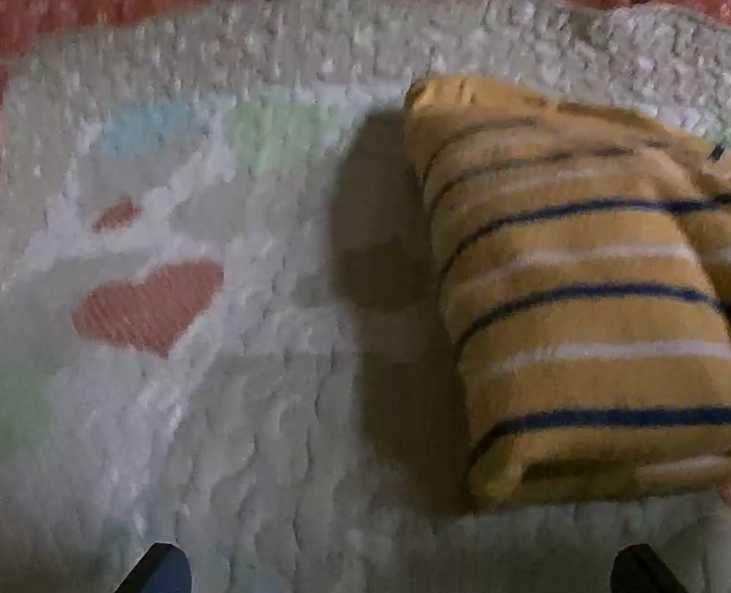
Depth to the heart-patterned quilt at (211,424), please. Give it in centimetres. roughly 18 cm
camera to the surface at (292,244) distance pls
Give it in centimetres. roughly 29 cm
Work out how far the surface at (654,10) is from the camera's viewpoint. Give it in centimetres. roughly 33 cm
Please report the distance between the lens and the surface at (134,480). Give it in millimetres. roughly 163 mm
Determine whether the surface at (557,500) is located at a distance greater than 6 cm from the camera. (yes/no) yes
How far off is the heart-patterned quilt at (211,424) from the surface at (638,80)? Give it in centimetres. roughly 42 cm
